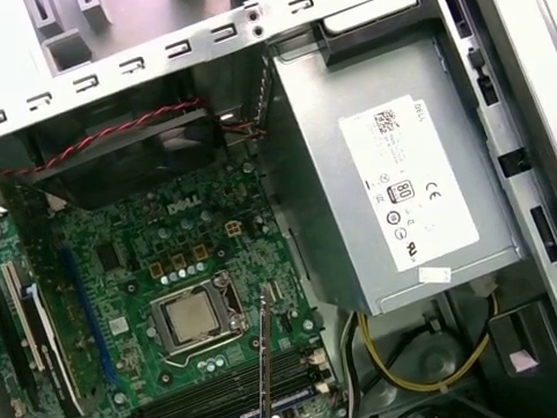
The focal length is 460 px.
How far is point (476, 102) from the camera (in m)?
0.21
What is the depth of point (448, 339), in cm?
36.7
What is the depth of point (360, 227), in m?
0.22
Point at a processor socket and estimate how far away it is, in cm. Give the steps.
Pixel: (197, 317)
Opposite edges: (158, 332), (237, 300)
Size in the image = √((237 − 158)² + (332 − 300)²) = 85 px
Real size ≈ 6.6 cm
Depth = focal length × real size / size in the image = 460 × 6.6 / 85 = 35.7 cm
